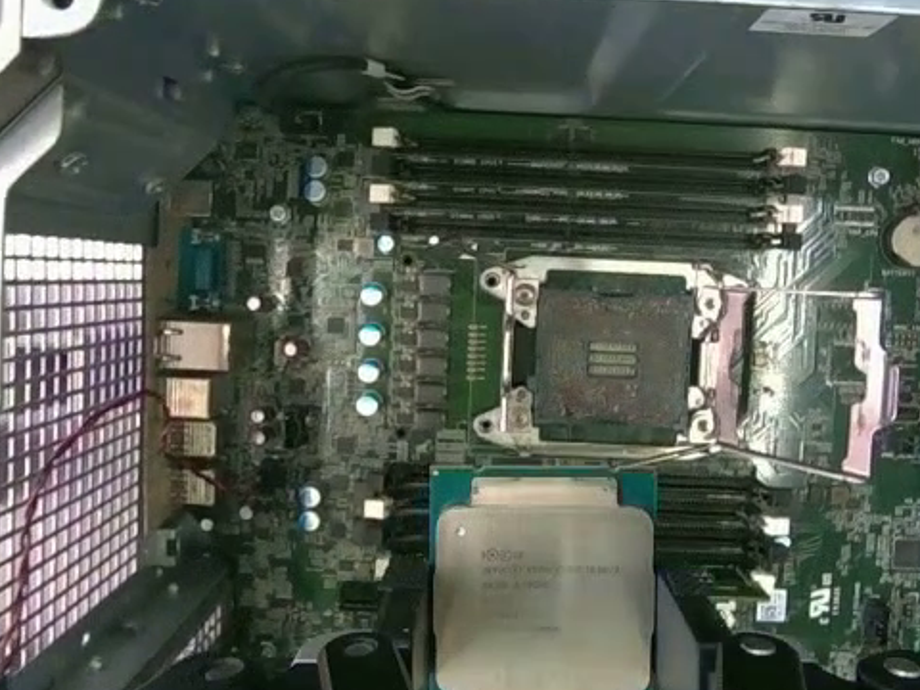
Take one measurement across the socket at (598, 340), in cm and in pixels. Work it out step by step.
Actual size ≈ 7.6 cm
Opposite edges: (594, 455), (602, 259)
Size in pixels = sqrt((602 - 594)^2 + (455 - 259)^2) = 196 px
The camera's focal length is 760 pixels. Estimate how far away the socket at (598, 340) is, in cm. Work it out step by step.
Distance = focal length * actual size / size in pixels = 760 * 7.6 / 196 = 29.5 cm
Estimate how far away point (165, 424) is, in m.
0.270
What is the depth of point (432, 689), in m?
0.145
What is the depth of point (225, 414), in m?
0.289
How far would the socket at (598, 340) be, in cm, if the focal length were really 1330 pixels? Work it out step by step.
Distance = focal length * actual size / size in pixels = 1330 * 7.6 / 196 = 51.6 cm
